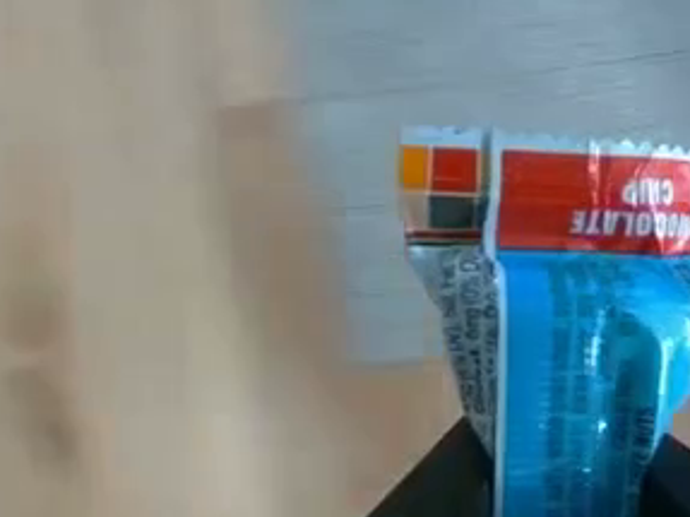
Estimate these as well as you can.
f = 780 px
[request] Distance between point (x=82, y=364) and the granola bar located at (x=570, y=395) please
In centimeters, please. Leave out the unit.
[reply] 16.7
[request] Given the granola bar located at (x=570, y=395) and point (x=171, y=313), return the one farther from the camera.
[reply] point (x=171, y=313)
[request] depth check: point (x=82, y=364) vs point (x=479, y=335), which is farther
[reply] point (x=82, y=364)
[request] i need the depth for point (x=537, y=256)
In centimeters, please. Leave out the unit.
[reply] 8.0
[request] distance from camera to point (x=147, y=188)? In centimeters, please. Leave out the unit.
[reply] 21.4
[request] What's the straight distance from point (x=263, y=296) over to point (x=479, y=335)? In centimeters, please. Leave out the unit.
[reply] 14.1
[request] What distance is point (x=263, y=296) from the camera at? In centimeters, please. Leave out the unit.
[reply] 21.7
